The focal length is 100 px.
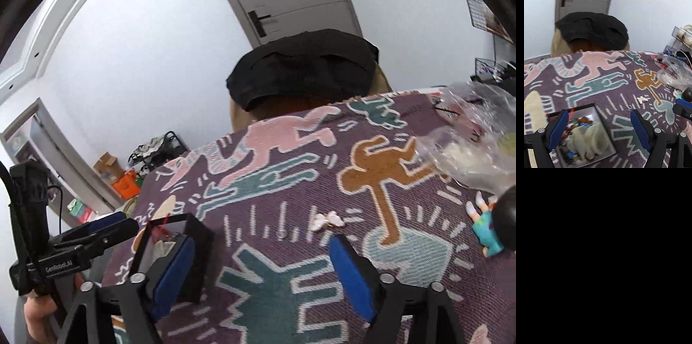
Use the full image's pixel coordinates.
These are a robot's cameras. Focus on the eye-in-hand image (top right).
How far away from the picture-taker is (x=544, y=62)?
30.1cm

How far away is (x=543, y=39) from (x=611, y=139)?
161.7cm

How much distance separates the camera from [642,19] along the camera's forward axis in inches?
36.35

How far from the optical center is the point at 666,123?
0.270 metres

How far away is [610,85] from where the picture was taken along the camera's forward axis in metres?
0.327

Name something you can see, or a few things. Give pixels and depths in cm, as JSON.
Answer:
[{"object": "patterned cloth", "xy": [592, 85], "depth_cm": 30.8}, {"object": "open black box", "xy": [589, 111], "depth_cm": 20.6}, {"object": "bow jewel", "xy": [643, 99], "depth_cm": 30.7}, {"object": "black garment", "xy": [593, 31], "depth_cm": 52.3}]

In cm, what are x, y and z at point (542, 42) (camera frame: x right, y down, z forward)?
(-101.2, -66.0, 119.1)

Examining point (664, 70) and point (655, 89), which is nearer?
point (655, 89)

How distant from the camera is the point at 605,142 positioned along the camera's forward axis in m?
0.164

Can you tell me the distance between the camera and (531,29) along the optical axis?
0.922 metres

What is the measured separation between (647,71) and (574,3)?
139.9 centimetres

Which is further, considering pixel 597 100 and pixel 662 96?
pixel 662 96

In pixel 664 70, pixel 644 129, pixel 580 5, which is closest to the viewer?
pixel 644 129

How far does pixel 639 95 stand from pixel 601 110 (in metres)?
0.150

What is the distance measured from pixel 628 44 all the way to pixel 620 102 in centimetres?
50.1

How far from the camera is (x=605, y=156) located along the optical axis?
14.9 centimetres

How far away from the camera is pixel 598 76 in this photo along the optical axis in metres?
0.342

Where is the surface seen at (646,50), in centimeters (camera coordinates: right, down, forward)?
(45.4, -38.1, 103.3)
